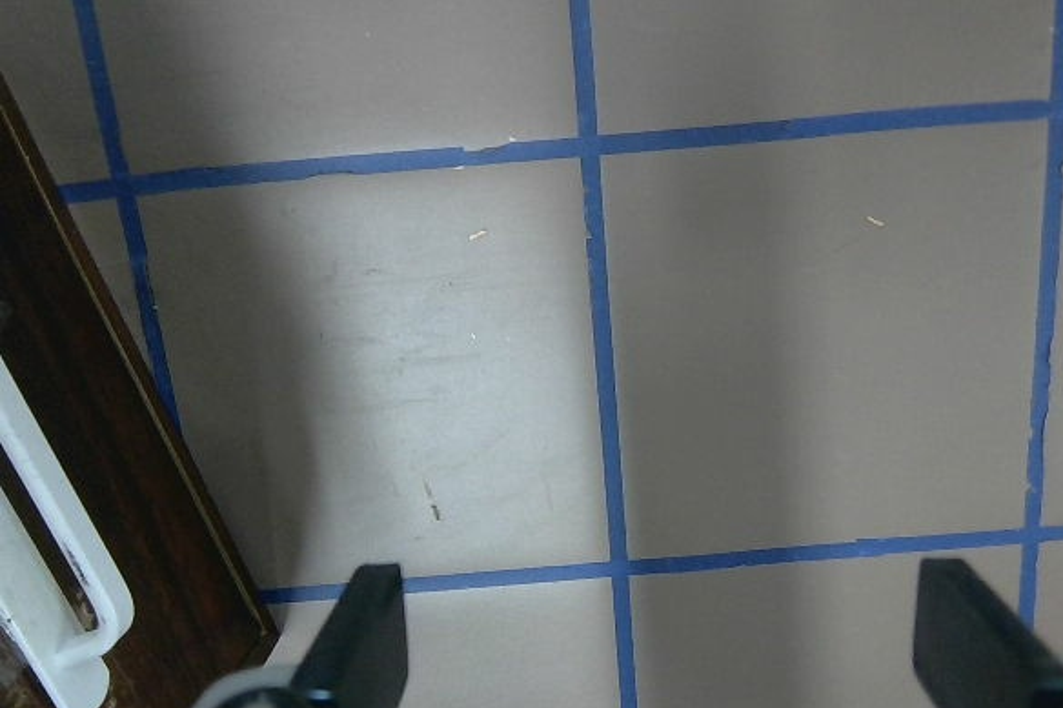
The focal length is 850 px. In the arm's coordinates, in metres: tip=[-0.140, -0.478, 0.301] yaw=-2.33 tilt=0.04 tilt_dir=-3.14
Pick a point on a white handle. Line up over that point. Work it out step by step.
White handle: pixel (39, 617)
Going straight down, the gripper lands at: (613, 313)
Offset right in the picture ≈ -0.219 m
Offset up in the picture ≈ -0.081 m
Picture right, in the arm's axes = (cos(yaw), sin(yaw)) = (cos(-2.33), sin(-2.33)) = (-0.688, -0.725)
Picture up, in the arm's axes = (-sin(yaw), cos(yaw)) = (0.725, -0.688)
Move = offset right · picture right + offset up · picture up = -0.219 · (-0.688, -0.725) + (-0.081) · (0.725, -0.688) = (0.092, 0.215) m
New position = tip + move = (-0.140, -0.478) + (0.092, 0.215) = (-0.048, -0.263) m
Distance to move = √(0.092² + 0.215²) = 0.234 m
Lined up before the move (within 0.02 m)? 0.234 ≥ 0.02, so no
